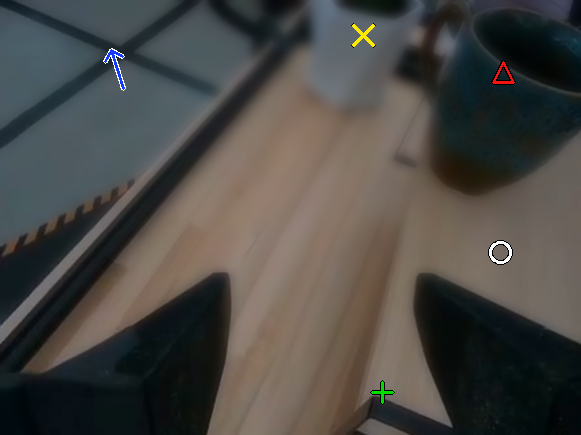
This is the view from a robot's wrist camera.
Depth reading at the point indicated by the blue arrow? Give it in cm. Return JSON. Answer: {"answer_cm": 197.2}
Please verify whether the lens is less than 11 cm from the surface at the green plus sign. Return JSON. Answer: {"answer": false}
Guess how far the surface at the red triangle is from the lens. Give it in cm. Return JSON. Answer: {"answer_cm": 25.7}
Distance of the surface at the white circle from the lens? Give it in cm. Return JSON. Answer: {"answer_cm": 31.9}
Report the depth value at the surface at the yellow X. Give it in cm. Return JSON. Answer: {"answer_cm": 52.9}
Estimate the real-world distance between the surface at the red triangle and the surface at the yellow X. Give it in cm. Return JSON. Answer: {"answer_cm": 30.6}
